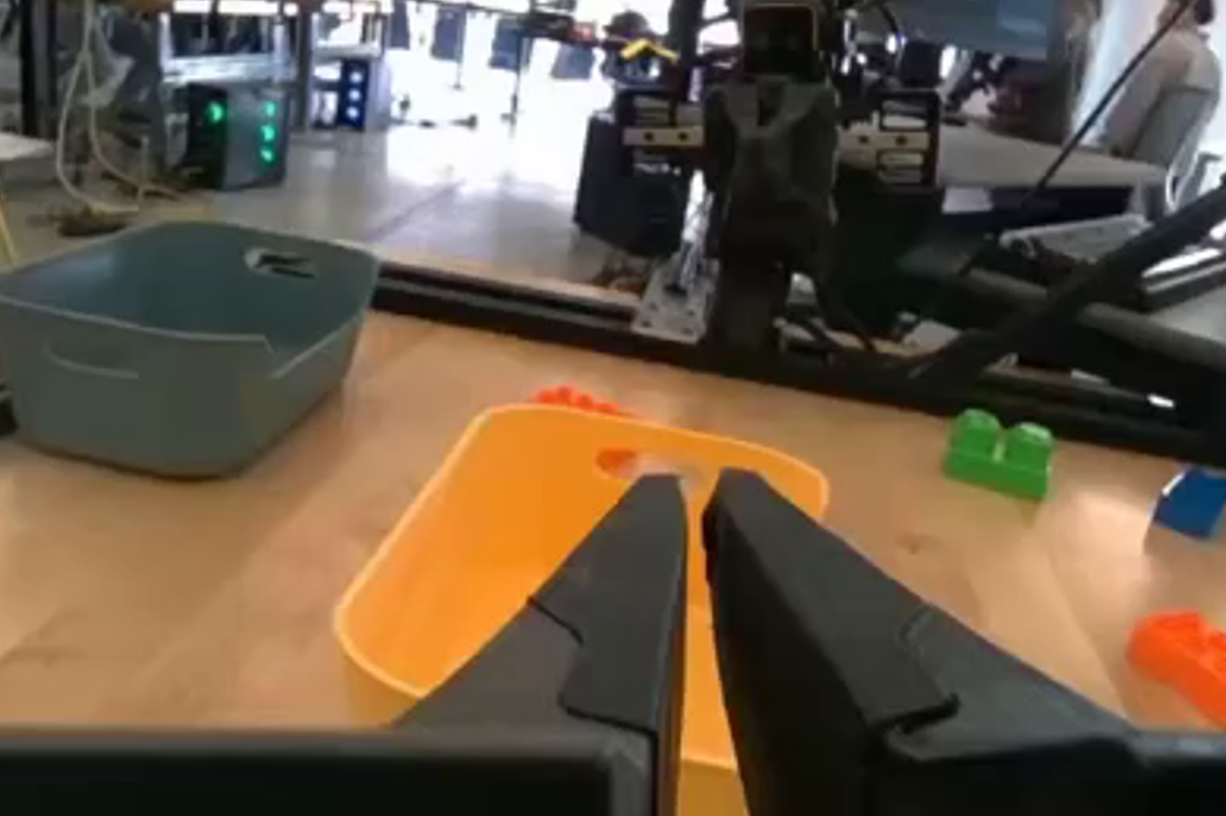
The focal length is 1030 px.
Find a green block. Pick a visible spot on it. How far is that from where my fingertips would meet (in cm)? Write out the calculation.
Where the fingertips would meet: pixel (695, 529), depth ~ 11.0 cm
Green block: pixel (1003, 461), depth ~ 63.2 cm
Ahead = object depth - fingertip depth = 63.2 - 11.0 = 52.2 cm
Right of the fingertips ~ 24.0 cm
Down from the fingertips ~ 5.0 cm
Straight-line distance = sqrt(ahead**2 + right**2 + down**2) = sqrt(52.2**2 + 24.0**2 + 5.0**2) = 57.7 cm
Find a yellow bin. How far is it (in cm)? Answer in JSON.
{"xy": [534, 480], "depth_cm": 43.9}
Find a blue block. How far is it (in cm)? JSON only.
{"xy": [1199, 496], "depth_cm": 62.4}
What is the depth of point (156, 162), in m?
4.376
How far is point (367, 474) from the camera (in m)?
0.530
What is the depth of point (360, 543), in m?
0.465
